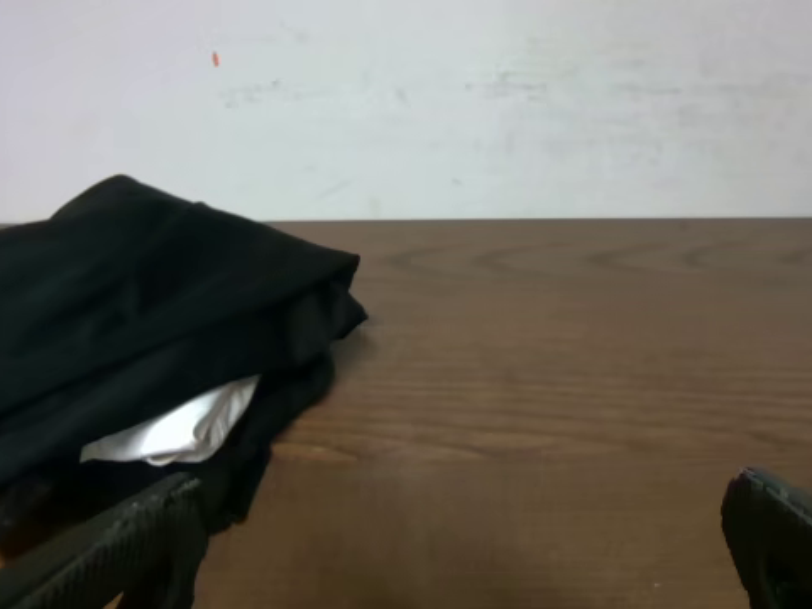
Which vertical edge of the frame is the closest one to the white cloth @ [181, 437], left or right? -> Left.
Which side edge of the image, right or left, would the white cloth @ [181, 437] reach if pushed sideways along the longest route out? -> Right.
